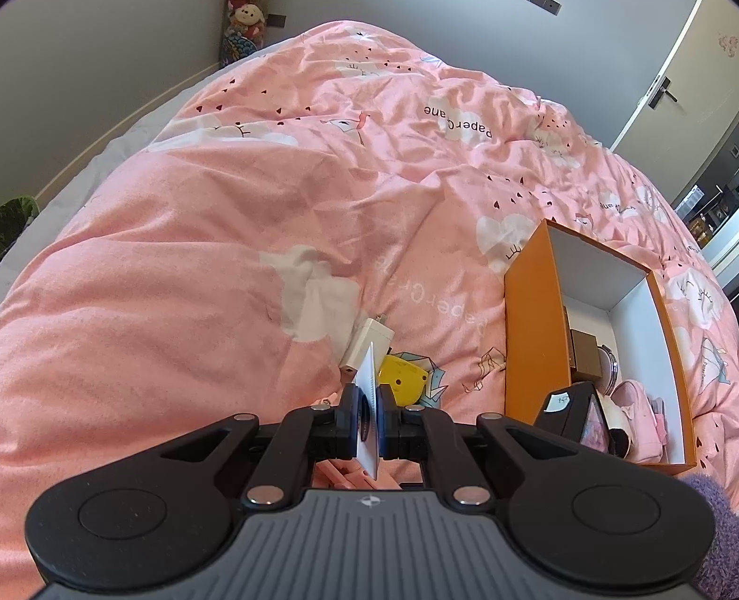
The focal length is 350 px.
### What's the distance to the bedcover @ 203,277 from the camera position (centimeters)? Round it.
22

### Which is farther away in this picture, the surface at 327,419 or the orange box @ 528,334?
orange box @ 528,334

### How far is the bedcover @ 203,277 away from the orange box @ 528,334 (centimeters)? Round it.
33

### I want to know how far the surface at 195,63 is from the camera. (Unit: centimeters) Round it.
154

